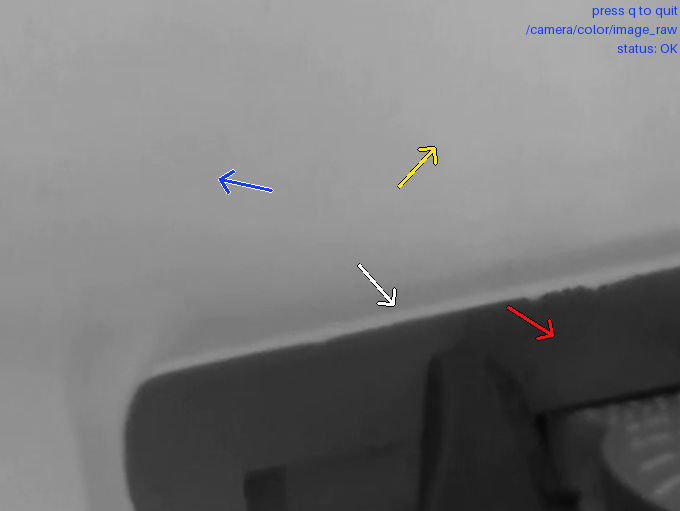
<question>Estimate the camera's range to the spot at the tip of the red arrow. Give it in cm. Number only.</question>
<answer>12.8</answer>
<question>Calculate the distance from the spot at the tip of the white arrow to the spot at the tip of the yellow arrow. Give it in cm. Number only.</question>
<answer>1.9</answer>
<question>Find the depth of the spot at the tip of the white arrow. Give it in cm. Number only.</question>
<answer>13.4</answer>
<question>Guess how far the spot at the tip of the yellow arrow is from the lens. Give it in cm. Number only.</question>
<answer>13.3</answer>
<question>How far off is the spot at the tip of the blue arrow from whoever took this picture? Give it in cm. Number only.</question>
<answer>13.1</answer>
